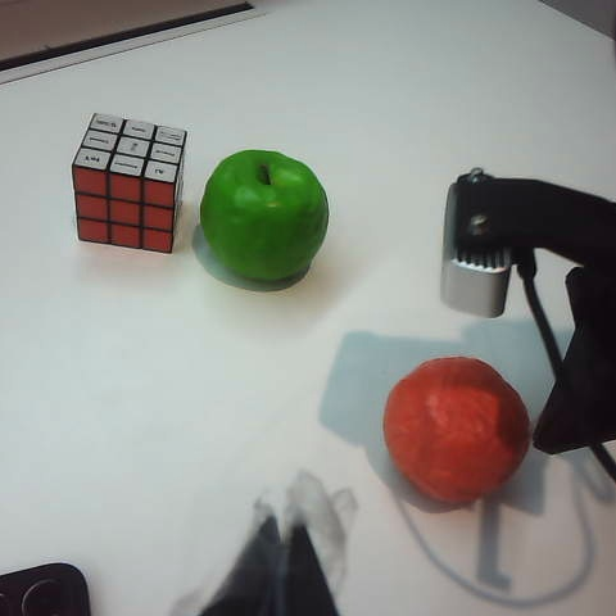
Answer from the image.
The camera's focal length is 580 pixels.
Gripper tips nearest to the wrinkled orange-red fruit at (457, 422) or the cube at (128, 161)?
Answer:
wrinkled orange-red fruit
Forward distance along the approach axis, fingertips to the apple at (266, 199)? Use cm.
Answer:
26.2
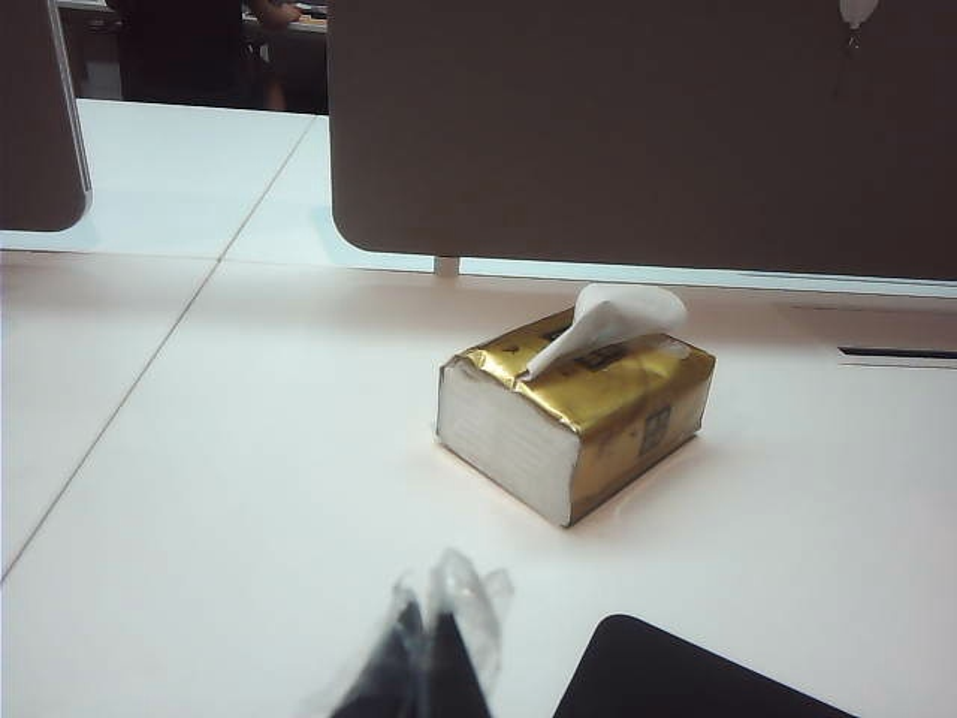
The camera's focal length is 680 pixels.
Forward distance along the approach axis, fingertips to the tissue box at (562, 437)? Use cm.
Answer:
20.1
